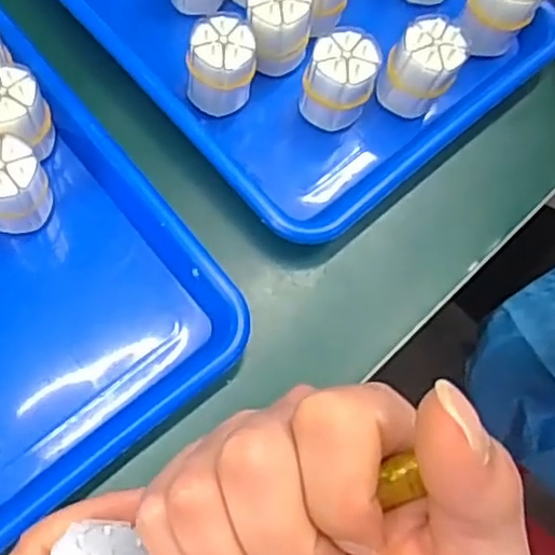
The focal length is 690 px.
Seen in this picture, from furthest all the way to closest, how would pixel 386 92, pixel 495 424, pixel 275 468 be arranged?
pixel 495 424, pixel 386 92, pixel 275 468

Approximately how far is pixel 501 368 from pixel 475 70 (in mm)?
361

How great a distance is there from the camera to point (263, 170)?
448 mm

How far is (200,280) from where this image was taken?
15.42 inches

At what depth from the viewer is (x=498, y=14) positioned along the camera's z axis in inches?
17.44

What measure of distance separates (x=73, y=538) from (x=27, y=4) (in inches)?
15.40

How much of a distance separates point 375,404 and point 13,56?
0.339 meters

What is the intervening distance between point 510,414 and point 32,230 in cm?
55.8

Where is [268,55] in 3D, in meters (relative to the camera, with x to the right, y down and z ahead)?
(-0.006, -0.141, 0.435)

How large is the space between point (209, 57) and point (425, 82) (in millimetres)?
128

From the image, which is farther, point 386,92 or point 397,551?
point 386,92

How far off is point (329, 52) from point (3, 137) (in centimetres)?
19.1

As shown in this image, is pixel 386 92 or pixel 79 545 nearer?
pixel 79 545

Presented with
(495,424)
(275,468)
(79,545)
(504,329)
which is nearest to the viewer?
(275,468)

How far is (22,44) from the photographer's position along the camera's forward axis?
412 mm

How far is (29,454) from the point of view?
383mm

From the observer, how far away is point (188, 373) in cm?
38.8

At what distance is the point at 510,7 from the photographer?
43.6 cm

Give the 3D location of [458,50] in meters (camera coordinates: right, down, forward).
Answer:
(0.103, -0.132, 0.407)

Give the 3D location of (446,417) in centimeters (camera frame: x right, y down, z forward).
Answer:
(3.8, 3.2, 16.7)

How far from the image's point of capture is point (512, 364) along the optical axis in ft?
2.365

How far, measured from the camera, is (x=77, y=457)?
0.384 metres

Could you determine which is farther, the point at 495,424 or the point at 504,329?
the point at 495,424
